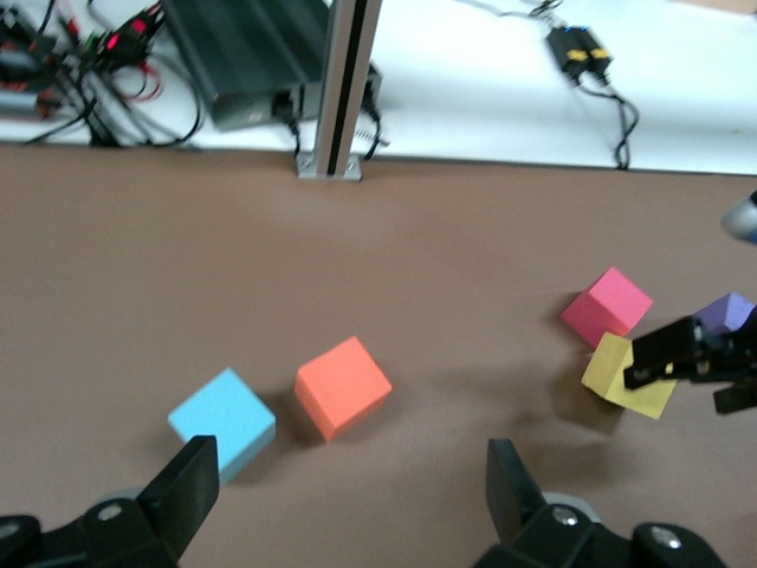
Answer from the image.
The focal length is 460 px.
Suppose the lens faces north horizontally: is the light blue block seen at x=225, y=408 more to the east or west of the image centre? west
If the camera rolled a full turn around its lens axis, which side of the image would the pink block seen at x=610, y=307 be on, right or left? right
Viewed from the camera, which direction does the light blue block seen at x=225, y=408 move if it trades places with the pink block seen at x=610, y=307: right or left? right
